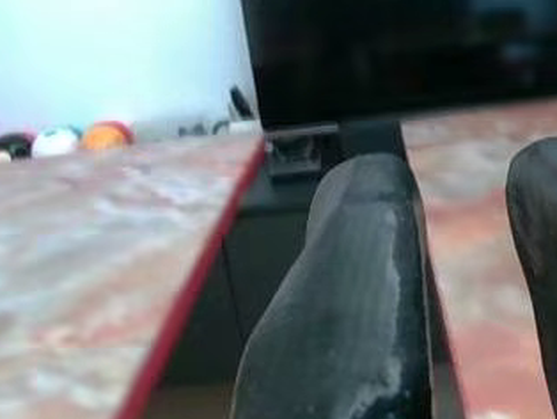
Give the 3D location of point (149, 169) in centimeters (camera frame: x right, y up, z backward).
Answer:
(-15.3, 4.8, -90.9)

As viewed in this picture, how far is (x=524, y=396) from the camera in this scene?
352mm

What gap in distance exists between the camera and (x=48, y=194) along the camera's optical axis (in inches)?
33.93

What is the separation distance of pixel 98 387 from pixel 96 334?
0.240ft

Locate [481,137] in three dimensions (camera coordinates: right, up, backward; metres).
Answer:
(0.243, 0.086, -0.840)

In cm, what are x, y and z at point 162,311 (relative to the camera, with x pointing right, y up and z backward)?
(-7.7, -6.9, -50.6)

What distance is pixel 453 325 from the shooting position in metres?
0.435

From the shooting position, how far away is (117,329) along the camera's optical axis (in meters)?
0.491

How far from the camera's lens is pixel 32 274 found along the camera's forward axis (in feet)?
2.027

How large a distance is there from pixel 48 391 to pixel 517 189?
38.8cm

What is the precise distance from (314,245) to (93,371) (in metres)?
0.392

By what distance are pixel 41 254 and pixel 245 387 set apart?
62.9cm

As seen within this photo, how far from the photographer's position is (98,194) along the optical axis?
828 mm

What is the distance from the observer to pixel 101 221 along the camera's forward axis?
73.0 centimetres

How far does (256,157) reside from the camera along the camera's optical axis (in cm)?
91.3

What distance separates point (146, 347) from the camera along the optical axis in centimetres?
45.9

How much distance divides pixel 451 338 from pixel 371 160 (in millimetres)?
353
